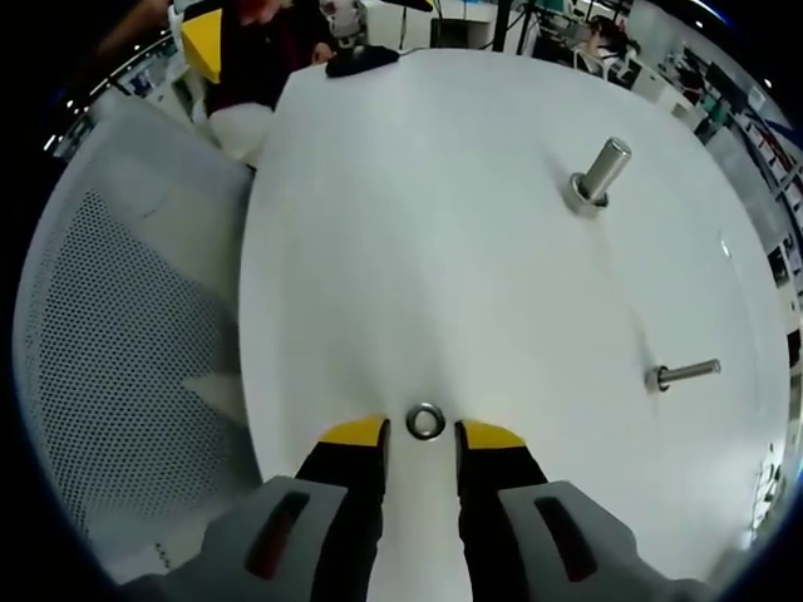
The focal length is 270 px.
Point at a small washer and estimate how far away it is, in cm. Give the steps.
Pixel: (425, 423)
Endpoints: (405, 422), (446, 422)
Apparent size = 446 - 405 = 41 px
Real size ~ 1.9 cm
Depth = focal length * real size / apparent size = 270 * 1.9 / 41 = 12.5 cm
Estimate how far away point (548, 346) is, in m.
0.129
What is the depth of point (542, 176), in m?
0.170
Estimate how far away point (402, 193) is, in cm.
16.3
